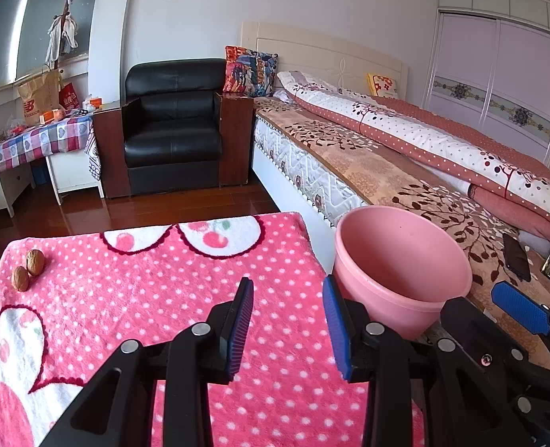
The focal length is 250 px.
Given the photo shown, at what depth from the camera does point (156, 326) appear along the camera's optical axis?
0.706ft

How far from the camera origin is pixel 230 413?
0.156 meters

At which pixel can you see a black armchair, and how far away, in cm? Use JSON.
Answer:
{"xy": [173, 129], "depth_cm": 122.5}

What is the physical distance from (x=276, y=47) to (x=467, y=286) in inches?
75.69

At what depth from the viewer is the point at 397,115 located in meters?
0.775

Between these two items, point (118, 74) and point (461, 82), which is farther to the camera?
point (461, 82)

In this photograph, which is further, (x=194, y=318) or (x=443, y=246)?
(x=443, y=246)

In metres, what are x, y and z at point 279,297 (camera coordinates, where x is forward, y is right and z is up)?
(0.265, 0.004, -0.083)

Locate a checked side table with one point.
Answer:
(28, 145)

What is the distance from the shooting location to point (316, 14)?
1.462 meters

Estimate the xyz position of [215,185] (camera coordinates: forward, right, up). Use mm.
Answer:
(1400, -352, 220)

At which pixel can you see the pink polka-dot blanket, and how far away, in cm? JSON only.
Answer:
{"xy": [159, 276], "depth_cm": 26.6}

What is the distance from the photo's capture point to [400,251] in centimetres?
41.5

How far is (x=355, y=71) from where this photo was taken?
1798 mm

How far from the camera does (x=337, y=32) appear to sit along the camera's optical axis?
63.21 inches

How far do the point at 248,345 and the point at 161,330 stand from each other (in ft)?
0.298

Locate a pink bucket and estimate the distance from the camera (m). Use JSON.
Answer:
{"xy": [402, 272], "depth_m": 0.422}

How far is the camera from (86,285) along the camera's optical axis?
230 millimetres

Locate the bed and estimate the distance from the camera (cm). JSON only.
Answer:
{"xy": [366, 165], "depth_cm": 62.3}

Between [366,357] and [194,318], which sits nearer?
[366,357]

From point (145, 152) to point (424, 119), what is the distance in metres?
1.744

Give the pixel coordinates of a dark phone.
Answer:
(516, 256)

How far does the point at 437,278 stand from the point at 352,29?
2277 millimetres
